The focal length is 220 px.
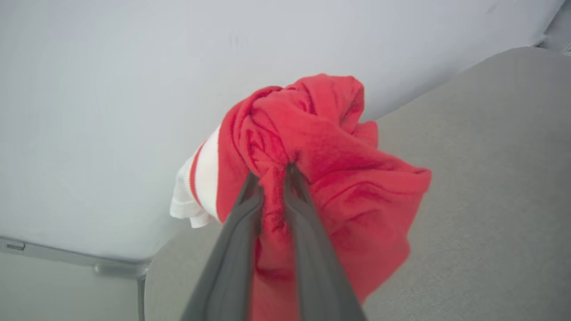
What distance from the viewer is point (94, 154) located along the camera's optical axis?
447 mm

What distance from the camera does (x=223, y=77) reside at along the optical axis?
42.5cm

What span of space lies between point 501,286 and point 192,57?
59.7cm

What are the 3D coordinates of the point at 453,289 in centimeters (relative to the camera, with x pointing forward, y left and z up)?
(29.9, -24.0, -19.6)

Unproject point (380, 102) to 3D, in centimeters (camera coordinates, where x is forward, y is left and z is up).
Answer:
(62.0, -26.9, 14.4)

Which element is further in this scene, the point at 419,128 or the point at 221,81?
the point at 419,128

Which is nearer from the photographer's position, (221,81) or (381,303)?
(381,303)

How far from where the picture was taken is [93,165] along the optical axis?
46.4 cm

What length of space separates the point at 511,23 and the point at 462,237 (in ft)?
2.119

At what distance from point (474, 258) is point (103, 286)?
89.5 centimetres

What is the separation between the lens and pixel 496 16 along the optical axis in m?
0.529

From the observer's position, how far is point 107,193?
53.5 cm

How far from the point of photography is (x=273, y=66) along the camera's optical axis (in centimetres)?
44.1

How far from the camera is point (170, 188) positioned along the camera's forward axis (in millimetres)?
593

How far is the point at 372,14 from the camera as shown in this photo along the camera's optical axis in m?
0.429

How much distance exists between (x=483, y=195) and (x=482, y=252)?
0.333ft

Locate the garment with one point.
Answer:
(339, 147)

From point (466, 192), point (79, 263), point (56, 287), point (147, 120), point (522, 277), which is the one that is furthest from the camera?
point (79, 263)
